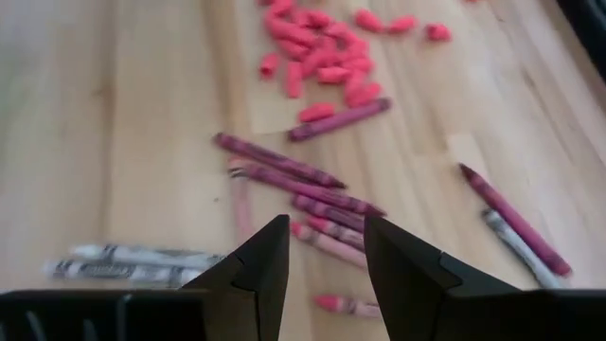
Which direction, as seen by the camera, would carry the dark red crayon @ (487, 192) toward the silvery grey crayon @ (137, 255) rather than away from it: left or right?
left
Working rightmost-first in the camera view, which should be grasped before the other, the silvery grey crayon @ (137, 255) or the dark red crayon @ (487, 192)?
the dark red crayon
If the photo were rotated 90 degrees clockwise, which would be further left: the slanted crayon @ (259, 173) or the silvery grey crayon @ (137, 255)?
the silvery grey crayon
